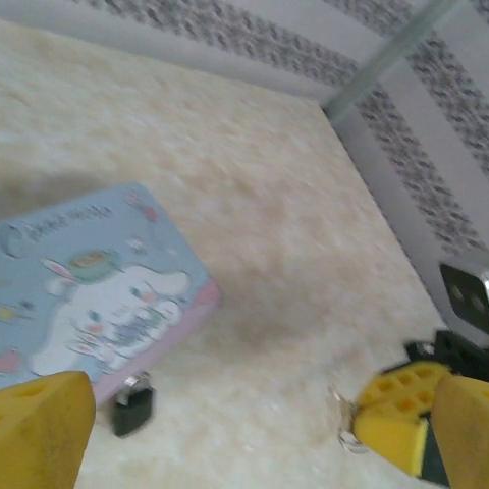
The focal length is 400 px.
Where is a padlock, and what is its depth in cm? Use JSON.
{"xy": [132, 404], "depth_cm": 29.2}
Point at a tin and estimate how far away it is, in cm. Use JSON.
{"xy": [74, 295], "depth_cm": 25.8}
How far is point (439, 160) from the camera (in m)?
0.760
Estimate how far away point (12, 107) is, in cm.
38.6
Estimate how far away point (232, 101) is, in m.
0.641
